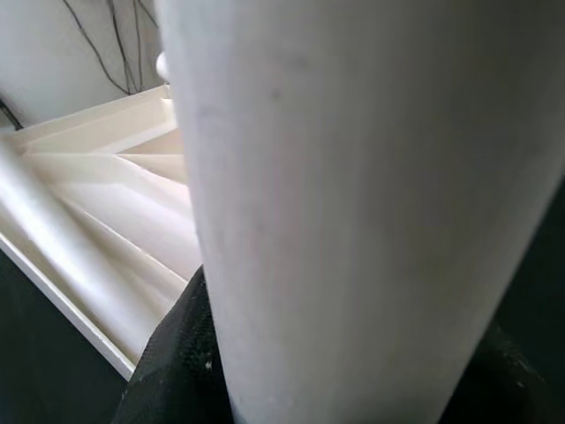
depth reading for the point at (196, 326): 6cm.
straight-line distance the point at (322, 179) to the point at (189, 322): 4cm.
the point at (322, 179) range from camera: 4cm.
